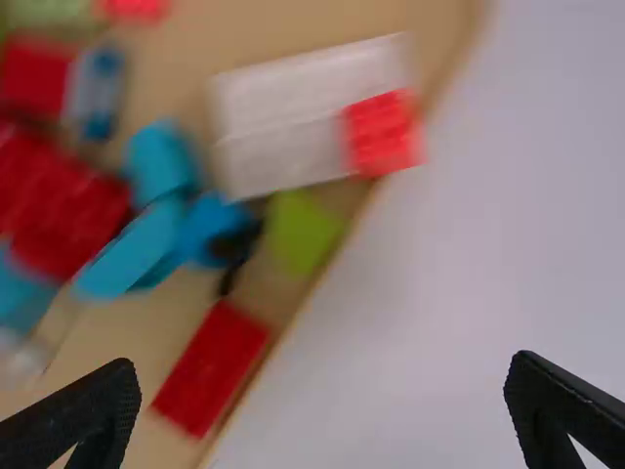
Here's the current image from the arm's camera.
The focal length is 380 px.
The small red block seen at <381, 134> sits 18 cm from the camera.
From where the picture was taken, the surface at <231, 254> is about 19 cm away.
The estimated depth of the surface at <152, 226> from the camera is 18 cm.
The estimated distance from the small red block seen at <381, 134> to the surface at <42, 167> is 16 cm.
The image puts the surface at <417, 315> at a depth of 21 cm.
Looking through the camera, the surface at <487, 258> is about 21 cm away.
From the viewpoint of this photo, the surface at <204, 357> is 19 cm away.
